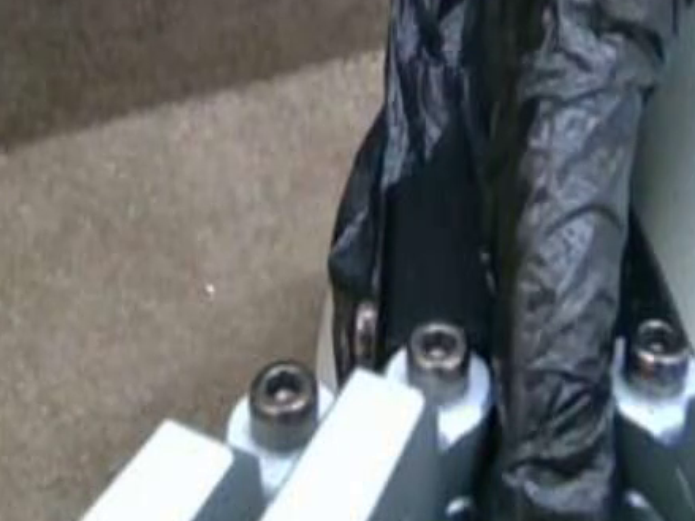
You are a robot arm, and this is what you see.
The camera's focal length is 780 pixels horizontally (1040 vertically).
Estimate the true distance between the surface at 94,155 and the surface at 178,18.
Straight line: 3.4 inches.
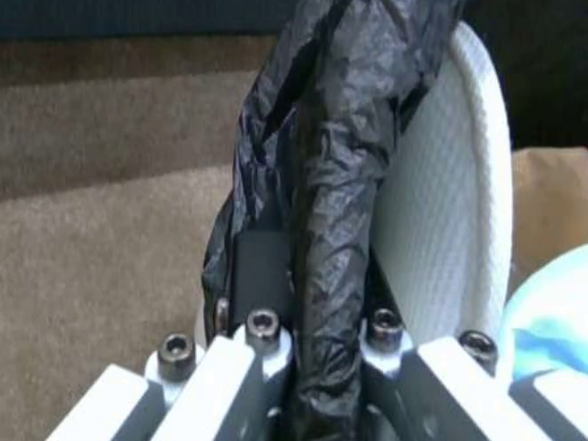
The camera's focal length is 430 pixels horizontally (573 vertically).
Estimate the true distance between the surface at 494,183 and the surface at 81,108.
Straight line: 21.1 inches.
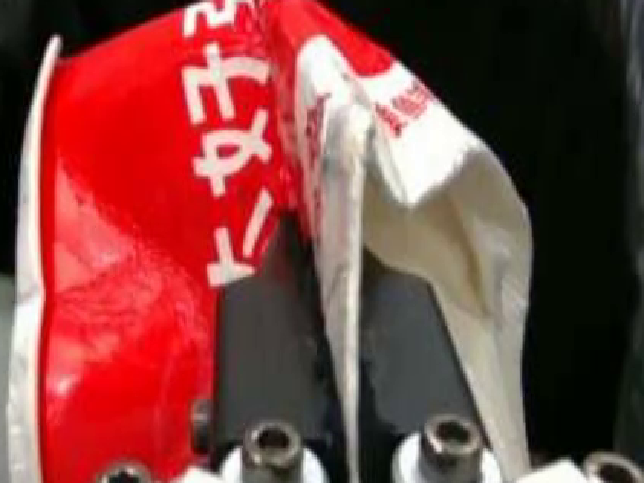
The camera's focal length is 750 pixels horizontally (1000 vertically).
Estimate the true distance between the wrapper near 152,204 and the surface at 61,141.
Straight line: 0.9 inches.
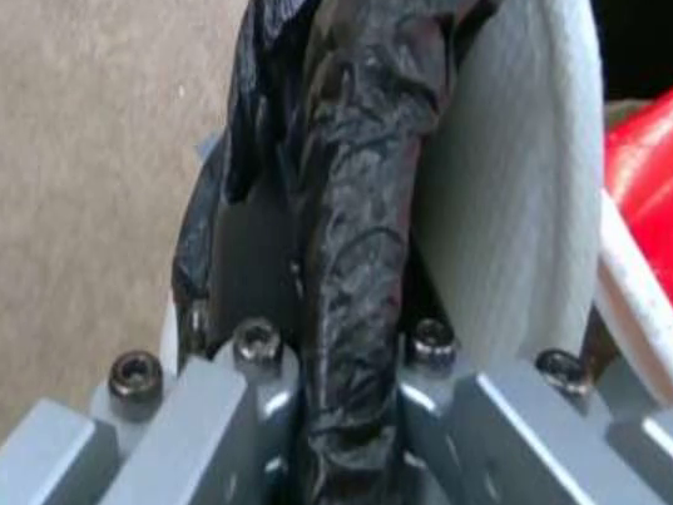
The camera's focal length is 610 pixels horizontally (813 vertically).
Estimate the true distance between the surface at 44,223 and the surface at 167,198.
Straight line: 4.1 inches.
